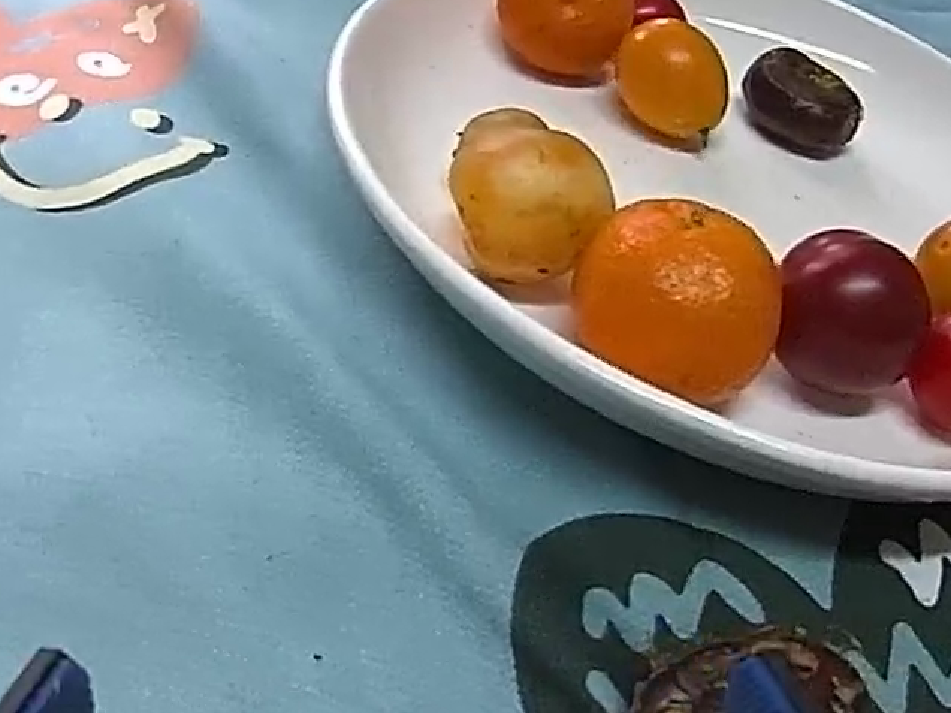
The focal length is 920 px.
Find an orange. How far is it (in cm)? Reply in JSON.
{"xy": [675, 293], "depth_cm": 17.6}
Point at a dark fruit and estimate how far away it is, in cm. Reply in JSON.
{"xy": [850, 293], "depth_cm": 18.4}
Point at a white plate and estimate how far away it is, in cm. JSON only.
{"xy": [417, 63], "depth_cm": 26.8}
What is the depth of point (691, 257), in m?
0.178
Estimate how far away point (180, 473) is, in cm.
18.3
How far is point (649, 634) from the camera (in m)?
0.169
